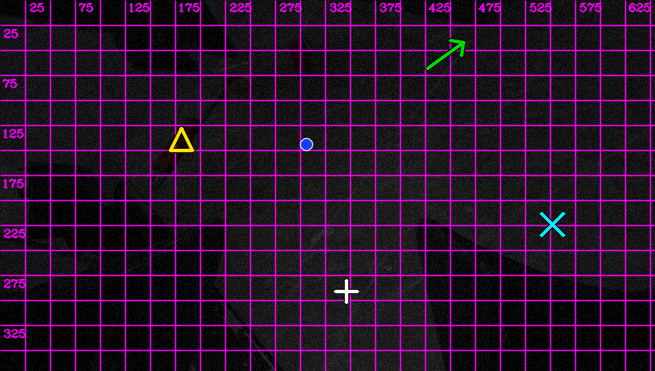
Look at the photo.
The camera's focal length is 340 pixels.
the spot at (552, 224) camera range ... 0.282 m
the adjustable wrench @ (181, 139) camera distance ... 0.544 m
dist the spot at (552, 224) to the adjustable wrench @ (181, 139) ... 0.517 m
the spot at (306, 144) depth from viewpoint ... 0.445 m
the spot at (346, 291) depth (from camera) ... 0.323 m
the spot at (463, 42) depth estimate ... 0.427 m
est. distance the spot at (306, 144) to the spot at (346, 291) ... 0.203 m
